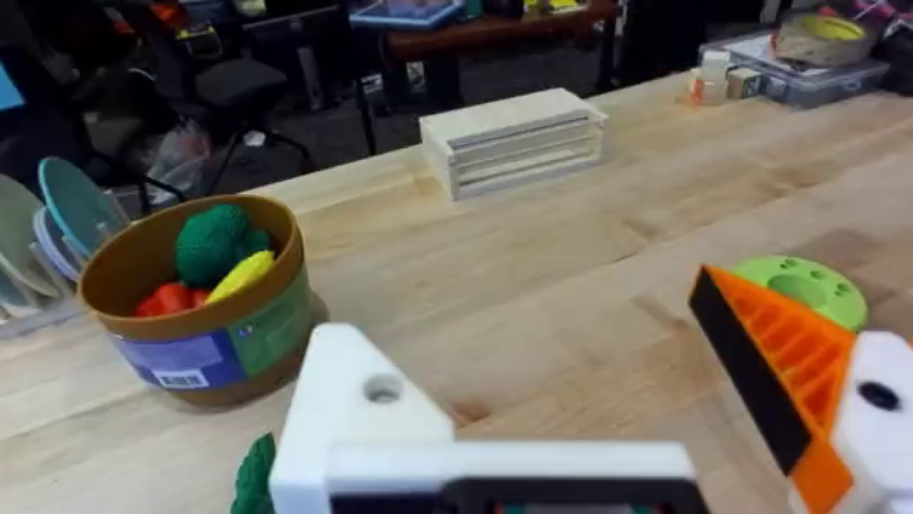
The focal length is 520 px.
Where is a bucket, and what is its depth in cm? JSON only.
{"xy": [217, 351], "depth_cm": 32.4}
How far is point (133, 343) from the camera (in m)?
0.312
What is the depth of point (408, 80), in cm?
307.9
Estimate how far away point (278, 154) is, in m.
2.720
